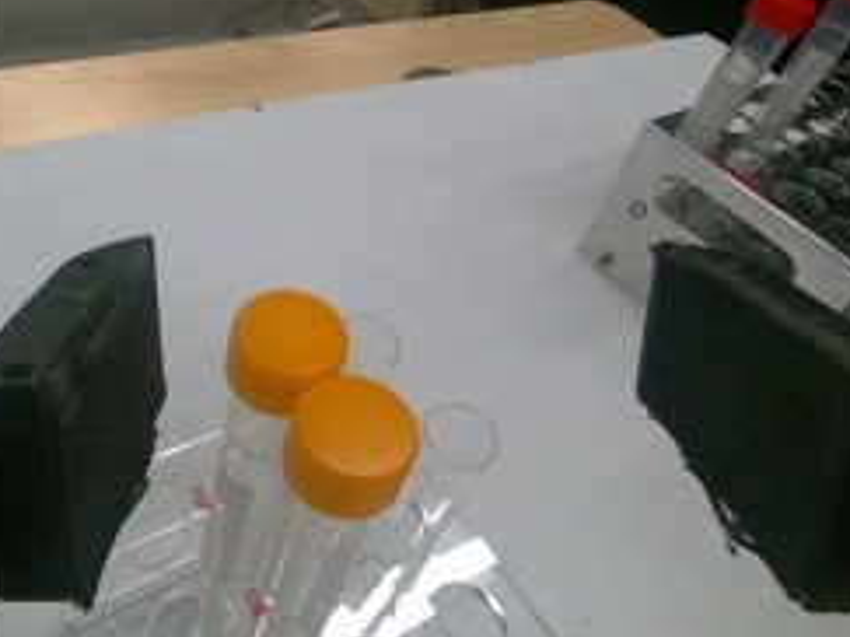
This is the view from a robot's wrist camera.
<question>If the camera were focused on the red screw cap located at (781, 8), would switching to the orange cap located at (348, 456) mean focusing farther away?</question>
<answer>no</answer>
<question>Reading the scene left to right like a line of text, which comes first, the red screw cap located at (781, 8) or the orange cap located at (348, 456)?</question>
<answer>the orange cap</answer>
<question>Suppose the red screw cap located at (781, 8) and the orange cap located at (348, 456) swapped positions. From the camera's view, which side of the orange cap located at (348, 456) would the red screw cap located at (781, 8) sit on, right or left?</question>
<answer>left</answer>
<question>Raising the minimum range of a depth filter until one of the red screw cap located at (781, 8) or the orange cap located at (348, 456) is dropped, which goes first?</question>
<answer>the orange cap</answer>
<question>Trimming the image from the bottom edge upward, which of the orange cap located at (348, 456) or the red screw cap located at (781, 8) stays visible longer?</question>
<answer>the red screw cap</answer>
